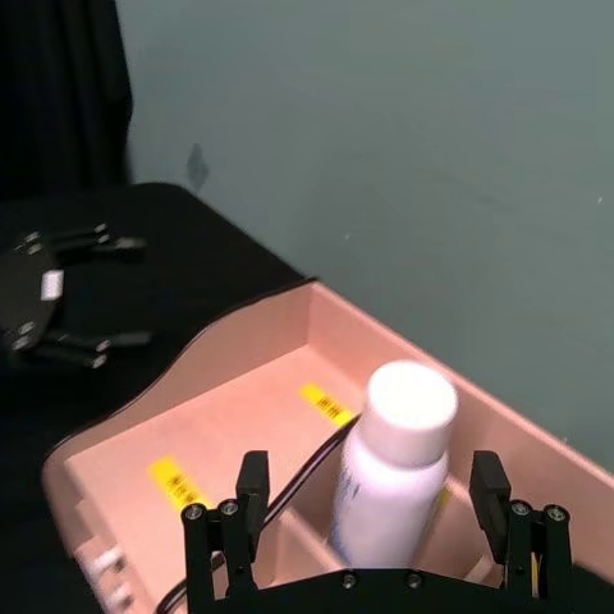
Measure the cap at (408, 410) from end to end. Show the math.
True span: about 3.9 cm
Edges: (395, 463), (420, 364)
Apparent span = sqrt((420 - 395)^2 + (463 - 364)^2) = 102 px
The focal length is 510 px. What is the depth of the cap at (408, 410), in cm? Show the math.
Distance = focal length * true span / apparent span = 510 * 3.9 / 102 = 19.5 cm
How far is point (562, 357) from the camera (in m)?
0.404
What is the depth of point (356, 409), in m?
0.327
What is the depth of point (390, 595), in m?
0.101
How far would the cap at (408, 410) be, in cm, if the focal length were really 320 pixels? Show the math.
Distance = focal length * true span / apparent span = 320 * 3.9 / 102 = 12.2 cm
